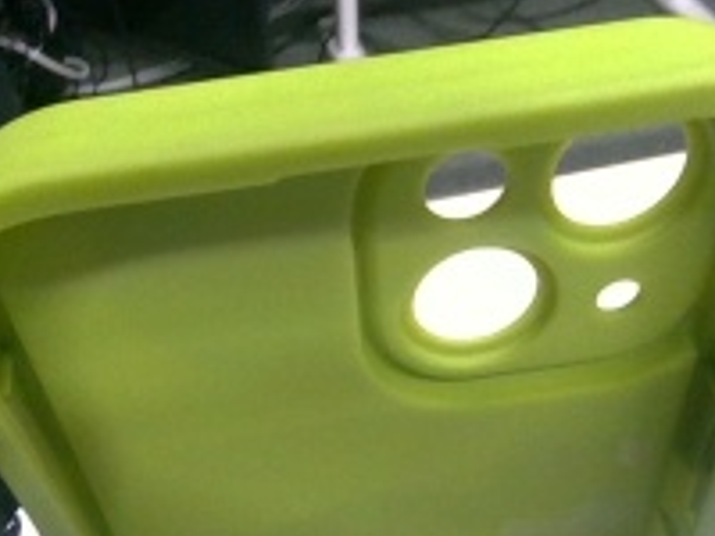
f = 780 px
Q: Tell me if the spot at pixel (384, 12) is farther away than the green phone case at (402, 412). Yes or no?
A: yes
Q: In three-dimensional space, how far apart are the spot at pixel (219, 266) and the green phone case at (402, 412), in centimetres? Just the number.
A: 2.6
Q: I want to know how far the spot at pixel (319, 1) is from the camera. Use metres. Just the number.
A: 1.788
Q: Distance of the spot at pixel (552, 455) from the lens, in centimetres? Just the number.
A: 8.7
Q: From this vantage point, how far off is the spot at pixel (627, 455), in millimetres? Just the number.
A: 89
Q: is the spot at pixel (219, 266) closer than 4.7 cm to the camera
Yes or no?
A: no
